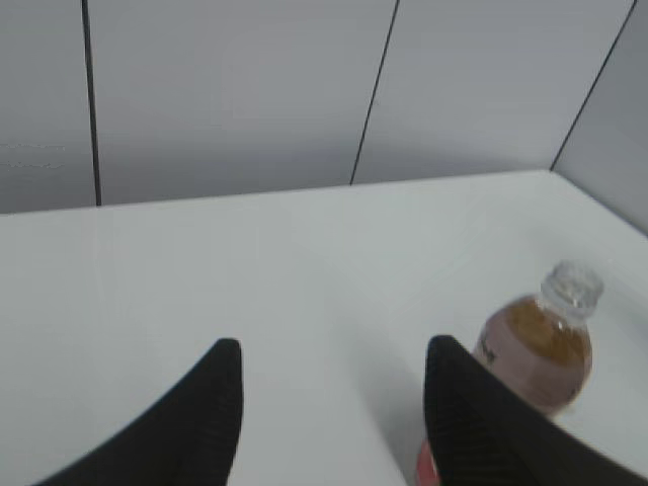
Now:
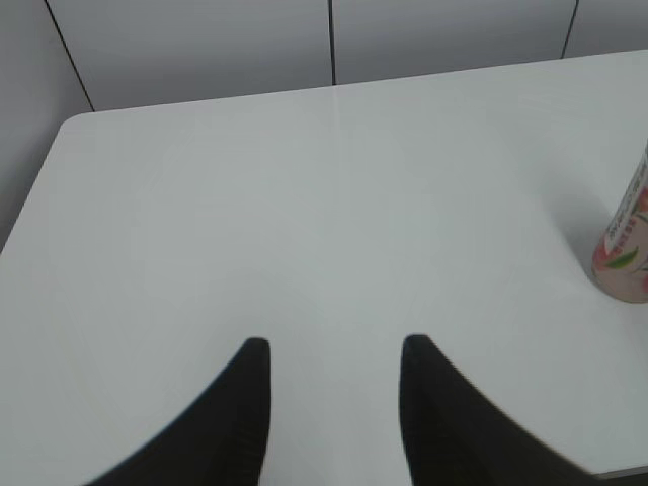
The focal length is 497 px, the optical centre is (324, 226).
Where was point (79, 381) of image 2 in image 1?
out of view
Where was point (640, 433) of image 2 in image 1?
out of view
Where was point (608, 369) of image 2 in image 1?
out of view
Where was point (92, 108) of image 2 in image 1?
out of view
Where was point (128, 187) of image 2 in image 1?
out of view
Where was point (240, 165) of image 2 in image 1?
out of view
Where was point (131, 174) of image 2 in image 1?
out of view
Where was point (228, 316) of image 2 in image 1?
out of view
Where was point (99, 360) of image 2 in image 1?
out of view
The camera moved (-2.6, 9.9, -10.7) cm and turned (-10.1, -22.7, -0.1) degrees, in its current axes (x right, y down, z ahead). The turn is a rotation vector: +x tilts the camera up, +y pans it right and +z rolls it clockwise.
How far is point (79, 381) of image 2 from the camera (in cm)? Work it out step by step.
In image 1: out of view, so can't triangulate
Depth by eye ≈ 40.9 cm
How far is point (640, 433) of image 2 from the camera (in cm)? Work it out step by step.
In image 1: out of view, so can't triangulate
Depth by eye ≈ 35.0 cm
